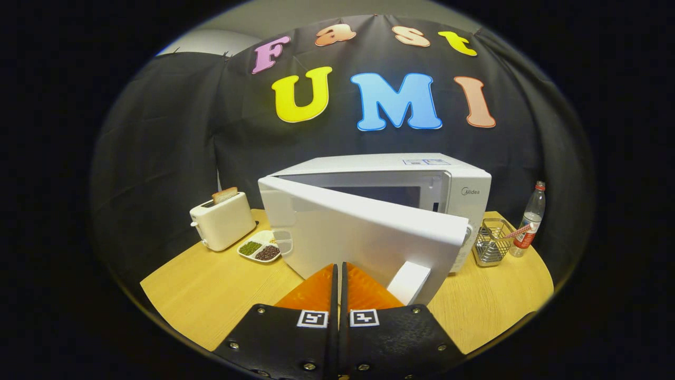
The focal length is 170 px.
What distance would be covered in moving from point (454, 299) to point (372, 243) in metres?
0.259

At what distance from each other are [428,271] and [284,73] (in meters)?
1.006

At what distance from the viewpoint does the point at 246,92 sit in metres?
0.682

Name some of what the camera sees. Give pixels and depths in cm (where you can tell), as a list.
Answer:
- clear bottle [530,219]
- round wooden table [211,290]
- white microwave [453,190]: 20.3 cm
- white toaster [221,221]: 44.9 cm
- wire basket [490,244]

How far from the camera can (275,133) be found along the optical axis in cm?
73.3

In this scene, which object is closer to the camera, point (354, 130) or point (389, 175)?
point (389, 175)

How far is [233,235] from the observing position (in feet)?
1.631

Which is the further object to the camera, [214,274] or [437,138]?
[437,138]

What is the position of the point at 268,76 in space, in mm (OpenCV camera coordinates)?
(-396, -742, 639)

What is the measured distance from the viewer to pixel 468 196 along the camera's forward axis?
19.9cm

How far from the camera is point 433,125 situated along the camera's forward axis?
22.09 inches

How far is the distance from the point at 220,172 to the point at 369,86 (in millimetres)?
967

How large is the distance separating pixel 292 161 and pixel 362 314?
2.555 feet

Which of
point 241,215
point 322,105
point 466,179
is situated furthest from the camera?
point 322,105

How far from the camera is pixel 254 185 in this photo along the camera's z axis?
837mm

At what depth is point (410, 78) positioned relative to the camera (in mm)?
506

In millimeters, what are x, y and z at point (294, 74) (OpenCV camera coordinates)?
(-236, -689, 618)

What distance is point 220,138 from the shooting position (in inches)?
30.48
